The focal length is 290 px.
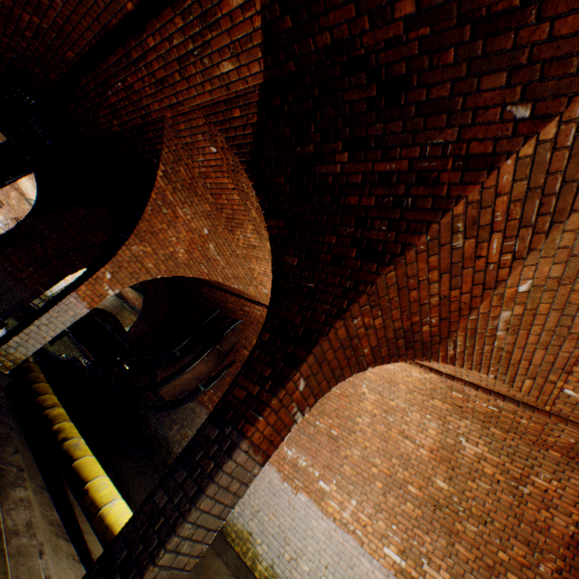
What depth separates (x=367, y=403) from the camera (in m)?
6.24

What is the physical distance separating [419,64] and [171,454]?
31.2 ft

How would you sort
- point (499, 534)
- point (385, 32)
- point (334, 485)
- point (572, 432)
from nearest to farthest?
point (385, 32) → point (572, 432) → point (499, 534) → point (334, 485)

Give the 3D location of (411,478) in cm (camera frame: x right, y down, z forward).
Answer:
(234, 363, 557)

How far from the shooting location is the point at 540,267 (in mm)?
2367

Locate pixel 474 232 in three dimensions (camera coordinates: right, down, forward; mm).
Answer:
(1430, -437, 2238)

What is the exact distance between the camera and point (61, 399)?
27.8 ft

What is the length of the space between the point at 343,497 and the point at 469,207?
6199 mm

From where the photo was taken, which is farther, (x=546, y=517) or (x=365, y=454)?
(x=365, y=454)

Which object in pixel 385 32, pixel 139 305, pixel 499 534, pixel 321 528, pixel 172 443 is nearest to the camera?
pixel 385 32

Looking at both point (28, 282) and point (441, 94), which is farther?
point (28, 282)

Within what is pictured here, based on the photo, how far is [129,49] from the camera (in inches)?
139

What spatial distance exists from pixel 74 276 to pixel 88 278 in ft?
66.4

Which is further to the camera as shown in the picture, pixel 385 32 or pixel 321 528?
pixel 321 528

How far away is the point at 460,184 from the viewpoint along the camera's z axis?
81.0 inches

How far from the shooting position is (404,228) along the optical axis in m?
2.34

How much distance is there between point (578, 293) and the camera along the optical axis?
95.4 inches

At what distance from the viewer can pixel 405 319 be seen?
2832 millimetres

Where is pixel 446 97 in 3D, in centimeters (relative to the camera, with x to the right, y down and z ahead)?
(108, -132, 199)

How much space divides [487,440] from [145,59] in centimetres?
735

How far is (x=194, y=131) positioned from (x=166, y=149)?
874 millimetres

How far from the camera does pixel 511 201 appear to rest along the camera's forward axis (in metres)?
2.04

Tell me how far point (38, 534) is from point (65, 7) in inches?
237
